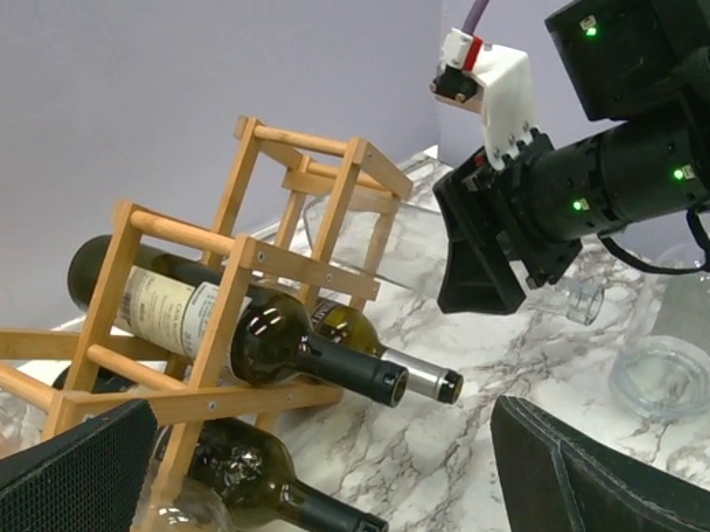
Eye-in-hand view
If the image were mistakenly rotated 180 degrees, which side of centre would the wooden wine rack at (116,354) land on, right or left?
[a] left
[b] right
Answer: b
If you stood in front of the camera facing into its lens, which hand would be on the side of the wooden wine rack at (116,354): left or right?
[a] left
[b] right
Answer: b
